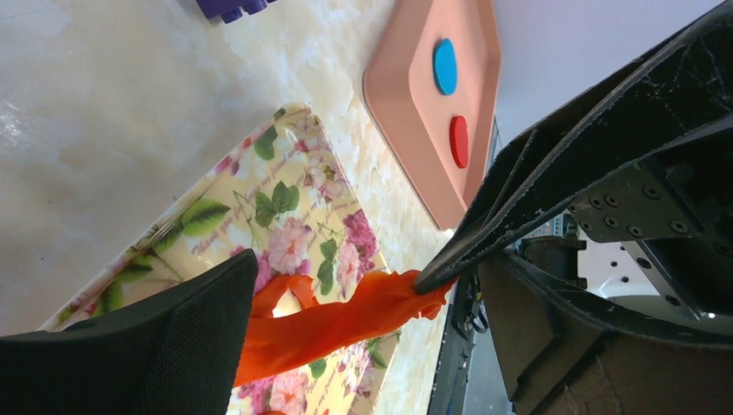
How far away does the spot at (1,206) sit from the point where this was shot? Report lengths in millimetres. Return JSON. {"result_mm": 111}
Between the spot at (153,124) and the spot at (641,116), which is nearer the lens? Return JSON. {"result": "spot at (641,116)"}
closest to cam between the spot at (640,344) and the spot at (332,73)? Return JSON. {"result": "spot at (640,344)"}
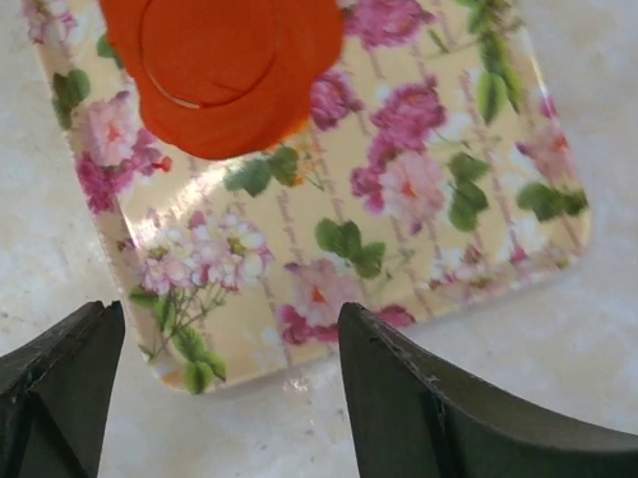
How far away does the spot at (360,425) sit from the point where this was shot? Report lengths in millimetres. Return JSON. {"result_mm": 126}
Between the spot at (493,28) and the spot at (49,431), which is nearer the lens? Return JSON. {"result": "spot at (49,431)"}
